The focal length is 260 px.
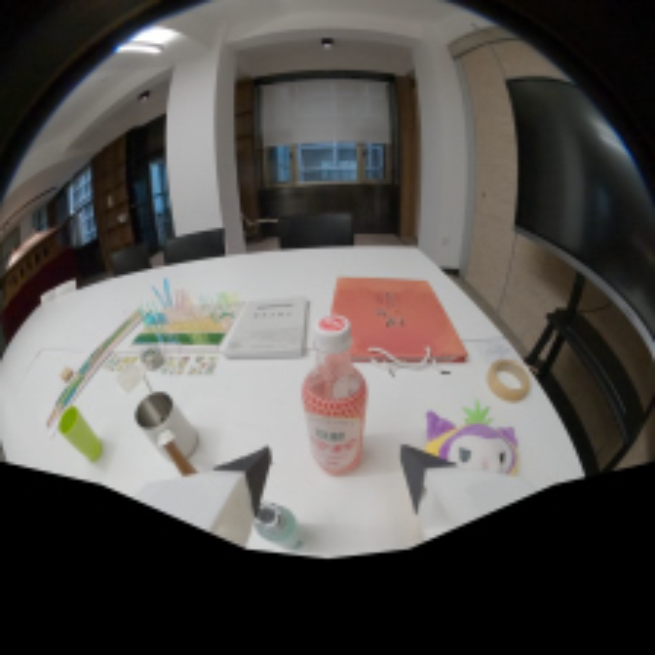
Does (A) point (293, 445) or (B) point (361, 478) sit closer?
(B) point (361, 478)

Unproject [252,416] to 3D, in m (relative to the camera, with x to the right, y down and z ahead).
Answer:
(-0.122, 0.143, 0.390)

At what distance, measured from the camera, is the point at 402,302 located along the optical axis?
2.153ft

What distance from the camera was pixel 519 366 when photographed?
41.1 cm

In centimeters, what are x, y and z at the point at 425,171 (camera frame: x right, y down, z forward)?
(124.9, -202.5, 262.8)

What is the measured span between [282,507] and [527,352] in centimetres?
208.2

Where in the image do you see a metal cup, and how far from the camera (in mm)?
(165, 425), 273 mm

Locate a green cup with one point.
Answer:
(80, 434)

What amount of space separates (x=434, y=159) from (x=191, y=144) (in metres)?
2.687

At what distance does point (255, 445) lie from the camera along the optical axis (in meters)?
0.343

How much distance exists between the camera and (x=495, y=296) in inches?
79.36

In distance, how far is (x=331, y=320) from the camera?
0.687ft

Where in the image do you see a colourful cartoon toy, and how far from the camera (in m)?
(475,440), 0.240 m

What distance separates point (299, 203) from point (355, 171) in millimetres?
1194

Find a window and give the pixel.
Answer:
(326, 162)

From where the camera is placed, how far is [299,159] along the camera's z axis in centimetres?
383.1

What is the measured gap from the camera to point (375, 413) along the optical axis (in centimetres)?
38.9

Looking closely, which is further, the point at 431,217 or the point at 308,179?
the point at 308,179

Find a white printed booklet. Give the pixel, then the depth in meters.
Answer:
(270, 326), 0.586 meters

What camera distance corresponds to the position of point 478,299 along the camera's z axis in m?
2.246

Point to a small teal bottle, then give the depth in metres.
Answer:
[276, 521], 0.156 metres

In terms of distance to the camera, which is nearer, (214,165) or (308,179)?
(214,165)

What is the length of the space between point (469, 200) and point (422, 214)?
0.873m
